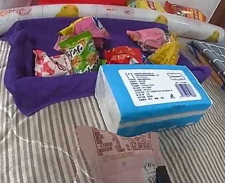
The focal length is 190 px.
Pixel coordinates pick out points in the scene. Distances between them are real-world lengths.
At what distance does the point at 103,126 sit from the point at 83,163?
0.205 feet

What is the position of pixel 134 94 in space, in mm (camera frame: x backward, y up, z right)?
(-230, -3, 26)

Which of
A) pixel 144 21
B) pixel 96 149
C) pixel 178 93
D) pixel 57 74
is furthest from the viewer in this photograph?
pixel 144 21

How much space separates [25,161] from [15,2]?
1.159 ft

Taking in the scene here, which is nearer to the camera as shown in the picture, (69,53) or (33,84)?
(33,84)

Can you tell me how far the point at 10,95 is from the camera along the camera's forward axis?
0.264 metres

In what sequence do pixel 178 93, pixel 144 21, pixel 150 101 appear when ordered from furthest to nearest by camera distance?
pixel 144 21
pixel 178 93
pixel 150 101

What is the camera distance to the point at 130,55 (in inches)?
13.40

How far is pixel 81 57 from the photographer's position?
29.1 cm

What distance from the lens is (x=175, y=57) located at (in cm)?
35.8

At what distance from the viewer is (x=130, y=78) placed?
250 millimetres

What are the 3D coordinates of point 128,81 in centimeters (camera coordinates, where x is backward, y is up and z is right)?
(-24.5, 1.3, 2.0)

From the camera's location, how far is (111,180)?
0.084 meters

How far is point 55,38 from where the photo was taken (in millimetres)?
379

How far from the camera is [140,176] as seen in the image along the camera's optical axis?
0.099 metres

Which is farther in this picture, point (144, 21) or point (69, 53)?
point (144, 21)

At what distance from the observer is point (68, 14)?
397mm

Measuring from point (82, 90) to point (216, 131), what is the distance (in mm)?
239

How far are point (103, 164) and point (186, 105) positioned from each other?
19.1 cm

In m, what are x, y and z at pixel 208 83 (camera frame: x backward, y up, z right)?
(-0.411, 0.024, 0.223)

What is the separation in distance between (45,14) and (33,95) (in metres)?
0.223

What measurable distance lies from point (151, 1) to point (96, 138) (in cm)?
59.3

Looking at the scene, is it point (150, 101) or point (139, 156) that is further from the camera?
point (150, 101)
